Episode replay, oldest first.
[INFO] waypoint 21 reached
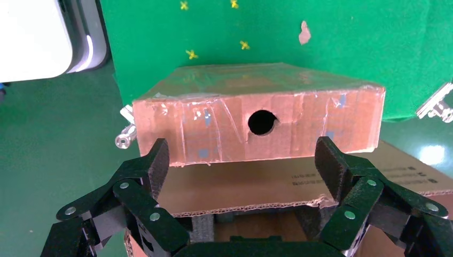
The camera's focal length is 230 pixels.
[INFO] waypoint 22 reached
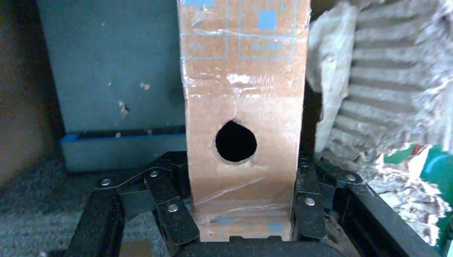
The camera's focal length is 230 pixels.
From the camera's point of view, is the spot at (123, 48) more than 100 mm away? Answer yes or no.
Yes
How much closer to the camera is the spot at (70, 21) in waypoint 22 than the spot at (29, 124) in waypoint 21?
187 mm
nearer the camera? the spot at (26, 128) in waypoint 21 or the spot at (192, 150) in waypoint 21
The spot at (192, 150) in waypoint 21
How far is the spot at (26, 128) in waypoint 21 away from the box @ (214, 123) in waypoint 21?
Around 425 mm
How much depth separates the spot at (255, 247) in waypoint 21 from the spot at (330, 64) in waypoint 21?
Around 288 mm
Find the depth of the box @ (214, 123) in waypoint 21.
Around 152 mm
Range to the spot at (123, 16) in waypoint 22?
Around 216 mm
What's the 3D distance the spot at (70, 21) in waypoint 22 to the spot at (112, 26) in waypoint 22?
Around 37 mm
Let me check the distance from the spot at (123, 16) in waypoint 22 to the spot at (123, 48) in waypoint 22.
Around 29 mm
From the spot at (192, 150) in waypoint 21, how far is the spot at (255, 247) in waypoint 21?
Around 96 mm
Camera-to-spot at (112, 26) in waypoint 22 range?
Around 217 mm
